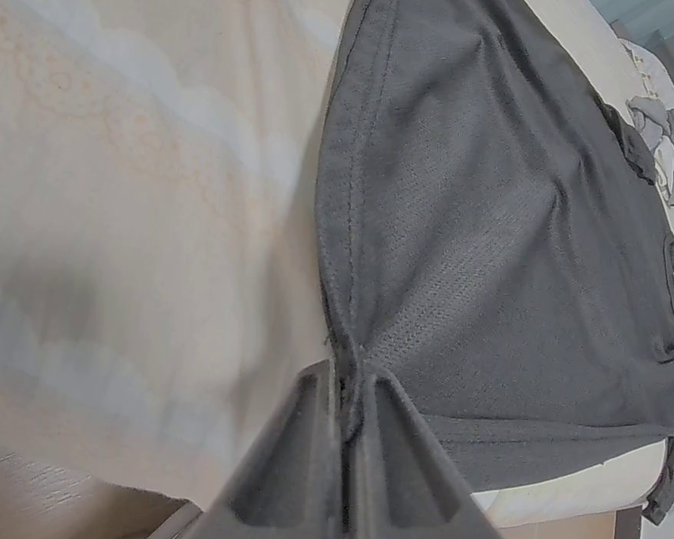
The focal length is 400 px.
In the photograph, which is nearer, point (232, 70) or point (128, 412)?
point (128, 412)

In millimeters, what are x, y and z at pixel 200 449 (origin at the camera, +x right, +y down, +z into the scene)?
(-36, 49, 103)

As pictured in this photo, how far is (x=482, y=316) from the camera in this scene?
16.5 centimetres

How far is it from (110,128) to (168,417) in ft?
0.245

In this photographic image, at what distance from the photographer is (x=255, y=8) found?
0.406ft

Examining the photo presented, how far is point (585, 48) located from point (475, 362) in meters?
0.661

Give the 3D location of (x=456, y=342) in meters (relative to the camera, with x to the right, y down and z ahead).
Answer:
(0.046, 0.029, 0.154)

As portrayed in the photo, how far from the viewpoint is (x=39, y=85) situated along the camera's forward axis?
0.257 ft

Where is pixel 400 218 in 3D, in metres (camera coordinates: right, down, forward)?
(0.023, -0.018, 0.145)

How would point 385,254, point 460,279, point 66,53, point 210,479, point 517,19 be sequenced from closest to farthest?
point 66,53 → point 210,479 → point 385,254 → point 460,279 → point 517,19

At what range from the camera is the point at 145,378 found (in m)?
0.093

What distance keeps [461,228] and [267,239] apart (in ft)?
0.295

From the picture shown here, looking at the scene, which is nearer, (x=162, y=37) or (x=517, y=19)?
(x=162, y=37)

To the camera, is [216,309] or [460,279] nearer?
[216,309]

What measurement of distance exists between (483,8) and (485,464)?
29.4 centimetres

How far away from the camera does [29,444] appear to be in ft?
0.275

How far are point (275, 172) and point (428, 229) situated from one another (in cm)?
6.7

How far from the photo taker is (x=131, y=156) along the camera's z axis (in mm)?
93

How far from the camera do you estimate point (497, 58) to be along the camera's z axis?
23.1 centimetres

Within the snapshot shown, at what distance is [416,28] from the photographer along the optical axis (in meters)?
0.177

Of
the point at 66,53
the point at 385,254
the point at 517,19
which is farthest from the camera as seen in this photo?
the point at 517,19

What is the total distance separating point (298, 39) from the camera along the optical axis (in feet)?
0.444

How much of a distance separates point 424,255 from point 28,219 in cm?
12.6
